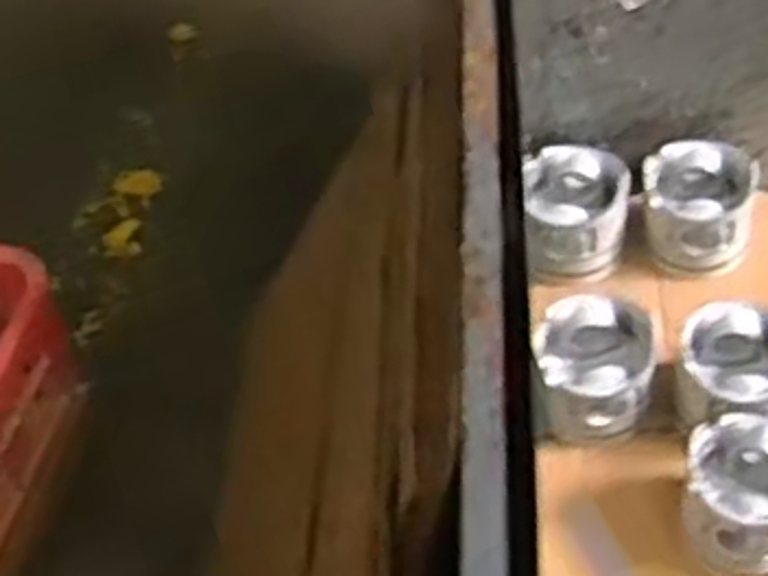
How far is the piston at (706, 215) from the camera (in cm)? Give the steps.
Opposite edges: (696, 139), (696, 274)
True size ≈ 11.4 cm
Apparent size = 274 − 139 = 135 px
Focal length ≈ 1320 px
Depth = focal length × true size / apparent size = 1320 × 11.4 / 135 = 111.5 cm
